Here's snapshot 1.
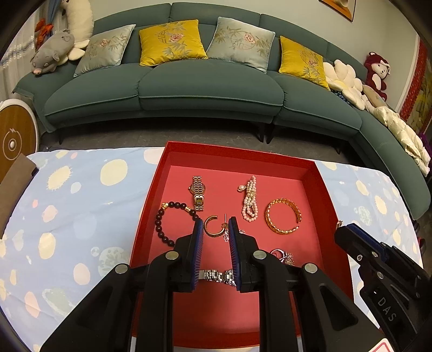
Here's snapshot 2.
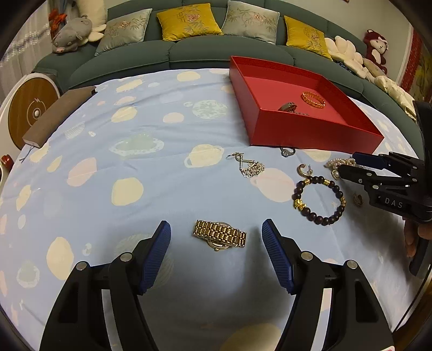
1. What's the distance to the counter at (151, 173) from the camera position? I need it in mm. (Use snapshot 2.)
around 158 millimeters
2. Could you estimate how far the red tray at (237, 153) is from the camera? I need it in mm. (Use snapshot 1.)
around 242 millimeters
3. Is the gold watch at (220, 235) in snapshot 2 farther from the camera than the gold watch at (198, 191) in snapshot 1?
nope
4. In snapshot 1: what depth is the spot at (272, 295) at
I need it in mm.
around 52 millimeters
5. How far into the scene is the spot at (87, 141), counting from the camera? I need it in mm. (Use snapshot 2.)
around 184 millimeters
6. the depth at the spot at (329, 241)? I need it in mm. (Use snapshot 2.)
around 124 millimeters
